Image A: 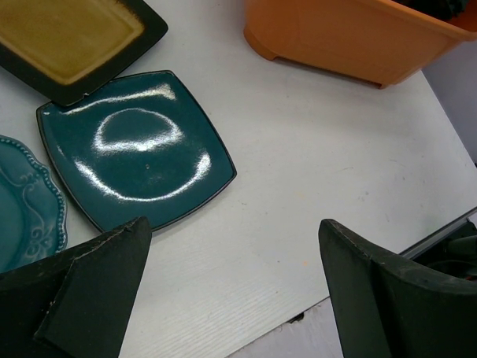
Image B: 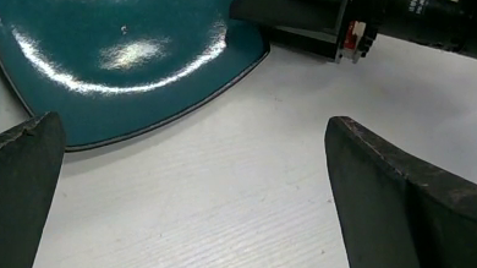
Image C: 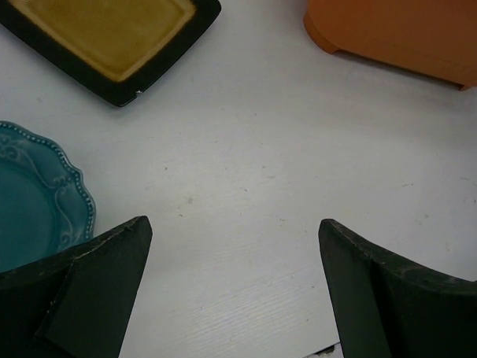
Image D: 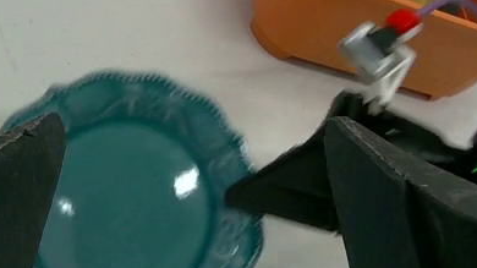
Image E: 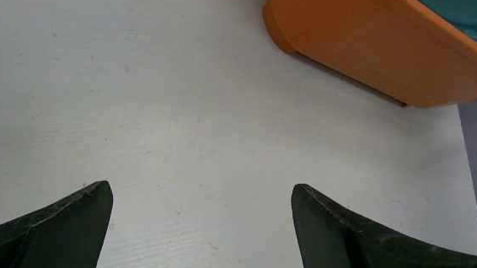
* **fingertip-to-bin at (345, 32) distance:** 27.5 centimetres.
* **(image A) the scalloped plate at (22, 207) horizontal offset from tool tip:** Left: 21.1 centimetres.
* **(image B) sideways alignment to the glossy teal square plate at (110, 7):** Left: 6.6 centimetres.
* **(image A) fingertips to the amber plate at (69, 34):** 37.2 centimetres.
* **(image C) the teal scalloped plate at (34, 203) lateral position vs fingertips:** Left: 19.7 centimetres.
